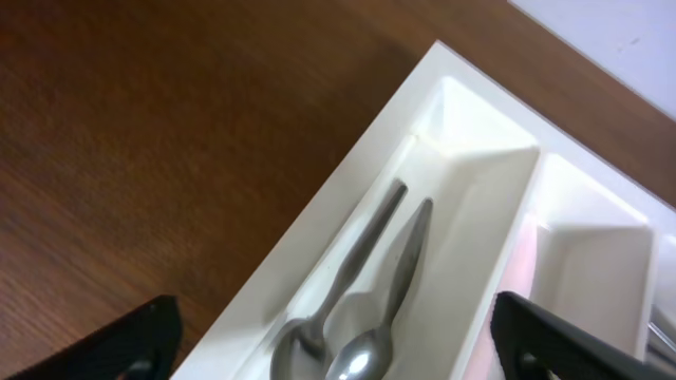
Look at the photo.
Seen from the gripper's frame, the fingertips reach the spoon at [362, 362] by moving twelve millimetres right, seventy-eight millimetres down and forty-three millimetres forward.
